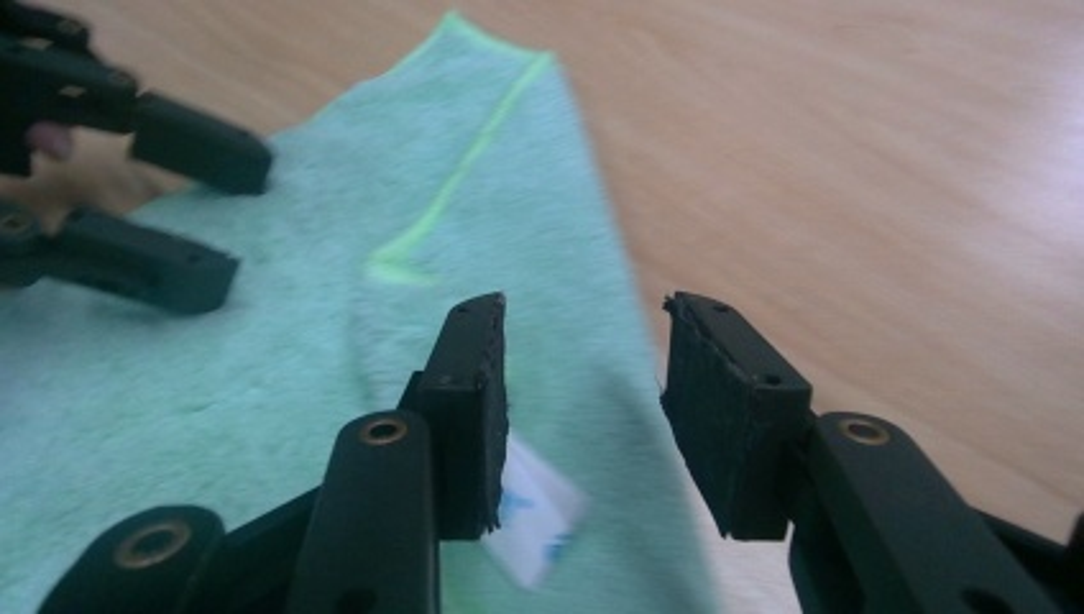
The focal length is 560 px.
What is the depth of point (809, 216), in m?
0.174
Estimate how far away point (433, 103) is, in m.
0.218
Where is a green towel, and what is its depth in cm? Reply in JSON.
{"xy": [430, 208], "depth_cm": 18.6}
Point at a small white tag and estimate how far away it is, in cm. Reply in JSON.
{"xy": [543, 505], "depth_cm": 12.4}
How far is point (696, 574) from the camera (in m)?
0.119
